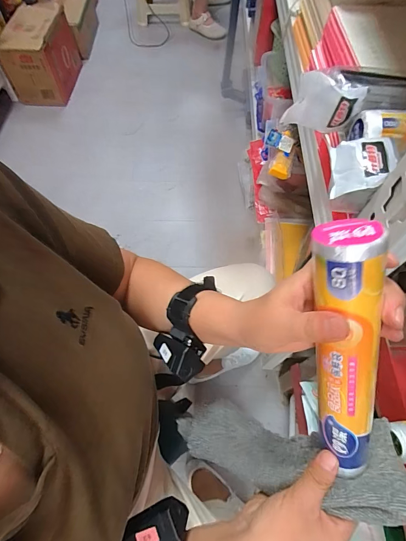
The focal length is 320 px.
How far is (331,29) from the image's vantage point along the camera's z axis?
0.528 m

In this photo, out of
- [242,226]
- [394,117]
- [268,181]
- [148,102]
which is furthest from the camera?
[148,102]

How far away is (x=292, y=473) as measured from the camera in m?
0.322

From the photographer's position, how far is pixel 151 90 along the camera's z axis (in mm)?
1622

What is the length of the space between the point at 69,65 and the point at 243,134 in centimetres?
83.3

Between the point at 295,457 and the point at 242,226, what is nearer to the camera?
the point at 295,457

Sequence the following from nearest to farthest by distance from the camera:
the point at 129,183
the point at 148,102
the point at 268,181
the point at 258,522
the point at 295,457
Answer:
the point at 258,522
the point at 295,457
the point at 268,181
the point at 129,183
the point at 148,102

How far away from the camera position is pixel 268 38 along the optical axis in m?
1.206

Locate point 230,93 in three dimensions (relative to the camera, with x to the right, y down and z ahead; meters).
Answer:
(0.127, -0.824, 1.466)

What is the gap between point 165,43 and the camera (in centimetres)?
167.7

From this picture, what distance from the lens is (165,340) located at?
364 millimetres

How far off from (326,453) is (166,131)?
1.522 metres

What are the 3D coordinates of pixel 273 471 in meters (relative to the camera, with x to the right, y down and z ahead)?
(0.071, 0.203, 0.329)

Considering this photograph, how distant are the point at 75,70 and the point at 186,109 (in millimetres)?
533

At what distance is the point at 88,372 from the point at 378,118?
1.422 feet

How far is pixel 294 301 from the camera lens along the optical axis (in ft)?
0.854

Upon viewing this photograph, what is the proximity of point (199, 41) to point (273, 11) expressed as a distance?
29.54 inches

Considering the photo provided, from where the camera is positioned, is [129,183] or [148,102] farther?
[148,102]

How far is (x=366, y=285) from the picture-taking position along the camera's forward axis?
0.694 ft

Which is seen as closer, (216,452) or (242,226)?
(216,452)

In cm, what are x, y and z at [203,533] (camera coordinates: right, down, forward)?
(0.0, 25.9, 32.0)

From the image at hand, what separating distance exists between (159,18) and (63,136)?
34.58 inches

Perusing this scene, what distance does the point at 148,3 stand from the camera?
1.692 m
